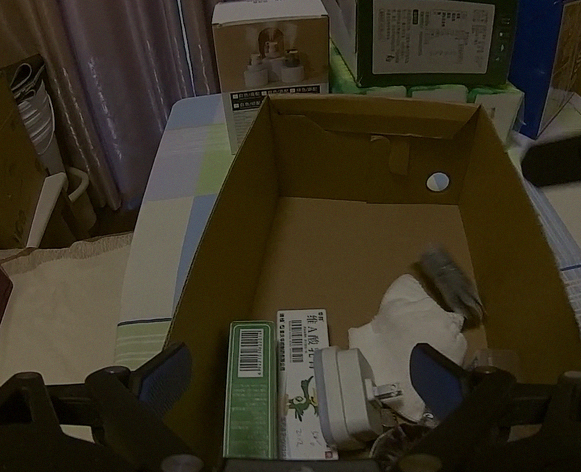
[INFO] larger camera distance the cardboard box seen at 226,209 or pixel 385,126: pixel 385,126
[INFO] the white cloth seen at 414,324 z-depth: 28.1 cm
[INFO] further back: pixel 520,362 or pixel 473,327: pixel 473,327
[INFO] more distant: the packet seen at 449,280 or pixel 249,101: pixel 249,101
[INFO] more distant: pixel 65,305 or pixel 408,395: pixel 65,305
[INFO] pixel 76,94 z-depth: 130.4 cm
